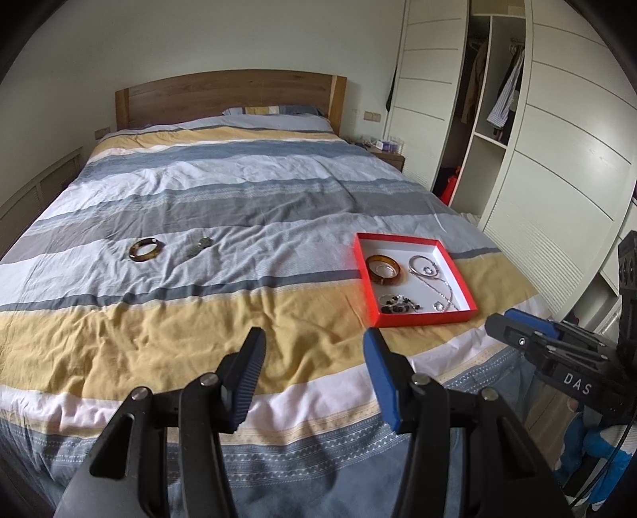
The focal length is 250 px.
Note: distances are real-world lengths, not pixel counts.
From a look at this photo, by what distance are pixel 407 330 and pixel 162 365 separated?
0.36 meters

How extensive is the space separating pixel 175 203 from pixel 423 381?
69.1cm

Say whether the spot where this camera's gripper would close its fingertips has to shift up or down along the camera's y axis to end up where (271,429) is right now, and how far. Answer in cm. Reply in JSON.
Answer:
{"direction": "down", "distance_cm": 14.4}

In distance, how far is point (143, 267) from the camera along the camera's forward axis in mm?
383

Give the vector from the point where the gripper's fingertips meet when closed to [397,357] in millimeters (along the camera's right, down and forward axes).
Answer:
(33, 1, -40)

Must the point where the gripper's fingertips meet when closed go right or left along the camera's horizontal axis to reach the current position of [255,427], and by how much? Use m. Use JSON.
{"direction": "left", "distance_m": 0.064}

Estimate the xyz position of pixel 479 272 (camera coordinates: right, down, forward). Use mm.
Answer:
(392, 9, 490)

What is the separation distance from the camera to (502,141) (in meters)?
0.99

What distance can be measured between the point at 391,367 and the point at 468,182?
5.970 ft

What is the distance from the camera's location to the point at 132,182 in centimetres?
68.8

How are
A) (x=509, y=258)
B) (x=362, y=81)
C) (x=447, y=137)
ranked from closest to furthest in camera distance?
(x=509, y=258) < (x=447, y=137) < (x=362, y=81)

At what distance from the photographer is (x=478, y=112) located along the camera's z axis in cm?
106.4

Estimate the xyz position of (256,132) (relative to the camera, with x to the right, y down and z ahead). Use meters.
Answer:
(-0.359, -0.824, 1.295)

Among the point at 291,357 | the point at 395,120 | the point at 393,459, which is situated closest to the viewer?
the point at 393,459

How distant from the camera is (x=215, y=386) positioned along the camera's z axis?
2.98 inches

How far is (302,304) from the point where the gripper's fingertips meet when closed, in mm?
252

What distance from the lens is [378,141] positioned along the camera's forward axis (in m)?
1.84

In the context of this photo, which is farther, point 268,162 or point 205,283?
point 268,162

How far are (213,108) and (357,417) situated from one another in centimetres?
197.2

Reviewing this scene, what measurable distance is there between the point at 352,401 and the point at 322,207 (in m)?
0.48

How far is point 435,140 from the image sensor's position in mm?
1437

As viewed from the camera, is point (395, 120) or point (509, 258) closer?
point (509, 258)

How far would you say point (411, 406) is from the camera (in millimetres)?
66

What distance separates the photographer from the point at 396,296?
0.41 m

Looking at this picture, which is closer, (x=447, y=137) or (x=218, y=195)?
(x=218, y=195)

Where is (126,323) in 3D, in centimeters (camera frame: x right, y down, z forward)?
(-29.4, 8.5, 29.0)

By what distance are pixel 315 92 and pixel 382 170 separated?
1.17 metres
